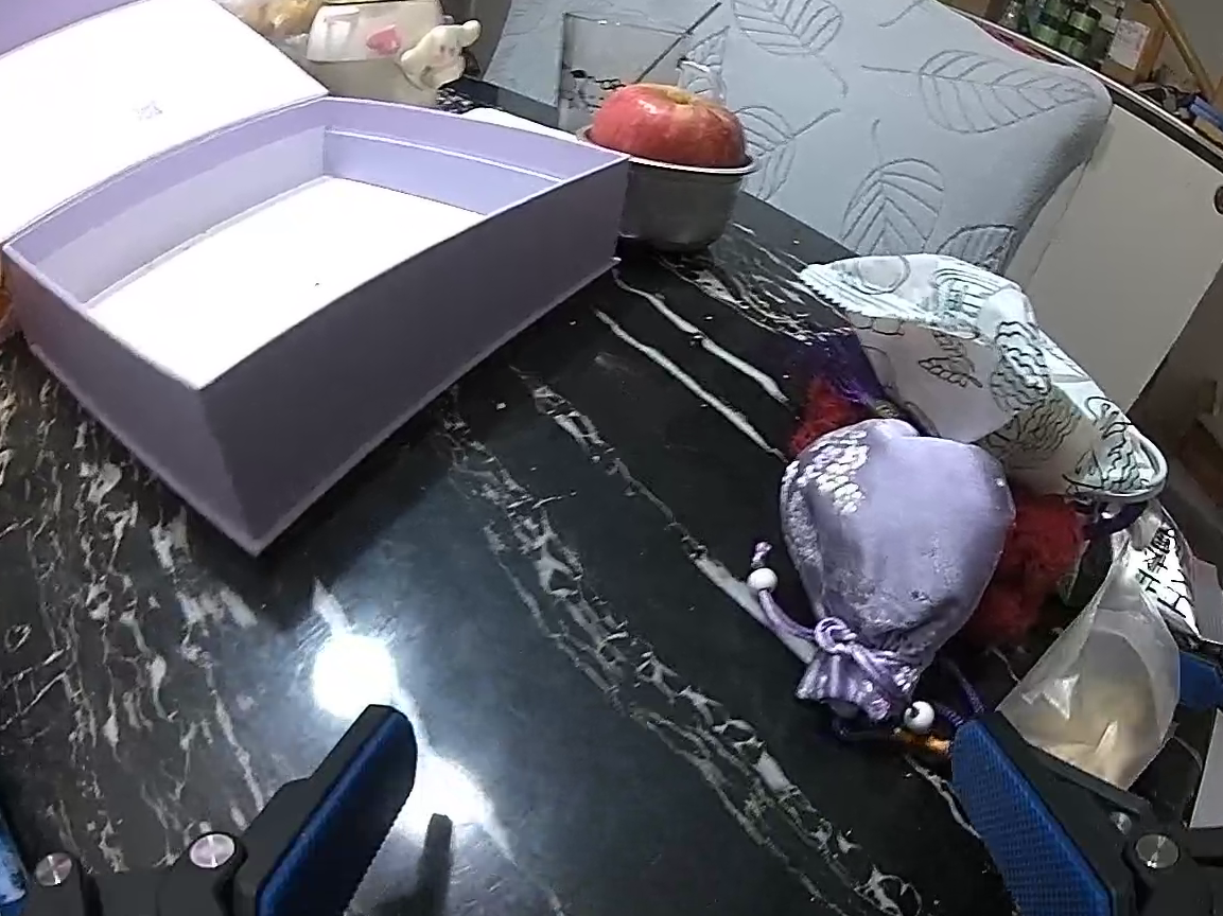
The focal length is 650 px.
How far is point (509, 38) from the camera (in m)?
0.795
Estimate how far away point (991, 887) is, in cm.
13.7
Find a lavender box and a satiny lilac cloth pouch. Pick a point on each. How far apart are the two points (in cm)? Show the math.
Lavender box: pixel (254, 266), depth ~ 24.5 cm
Satiny lilac cloth pouch: pixel (895, 520), depth ~ 14.4 cm
Offset across the image ~ 27.9 cm
Depth offset = 24.5 - 14.4 = 10.1 cm
Distance = sqrt(offset across the image**2 + depth offset**2) = sqrt(27.9**2 + 10.1**2) = 29.7 cm
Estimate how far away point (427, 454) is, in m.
0.197
